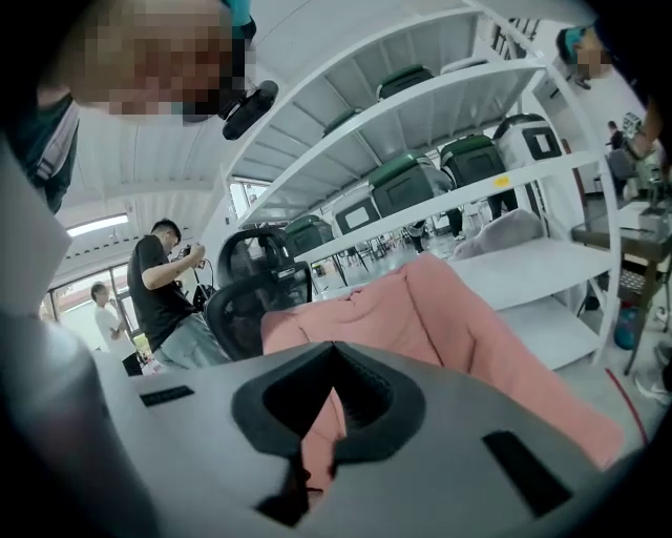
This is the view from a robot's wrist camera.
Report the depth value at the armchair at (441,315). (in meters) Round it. about 0.38 m
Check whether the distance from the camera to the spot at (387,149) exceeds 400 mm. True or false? true
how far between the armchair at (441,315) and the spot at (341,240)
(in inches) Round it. about 18 in
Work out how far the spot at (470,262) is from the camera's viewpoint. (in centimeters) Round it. about 80 cm
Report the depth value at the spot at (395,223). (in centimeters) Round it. about 52 cm
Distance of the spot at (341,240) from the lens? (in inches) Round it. about 25 in
